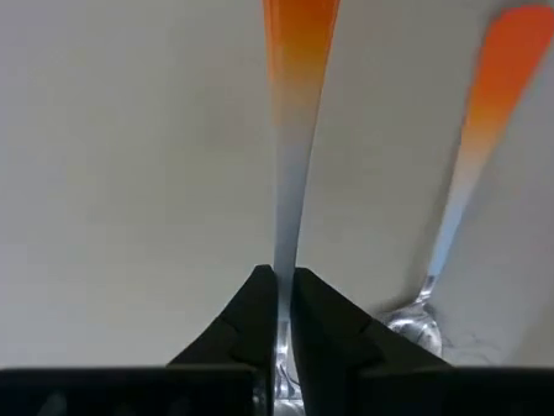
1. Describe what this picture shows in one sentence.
A black gripper holds a utensil with an orange-to-white handle above a plain pale surface, with a similar-handled spoon lying to the right.
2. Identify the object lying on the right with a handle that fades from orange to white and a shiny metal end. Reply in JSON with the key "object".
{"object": "spoon"}
3. Guess how far the point at <35, 173> is from the lens. I need it in centimetres. Format: JSON
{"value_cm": 15.8}
4. How far back from the lens is the spot at pixel <541, 16>? I need it in centimetres. Format: JSON
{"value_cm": 12.5}
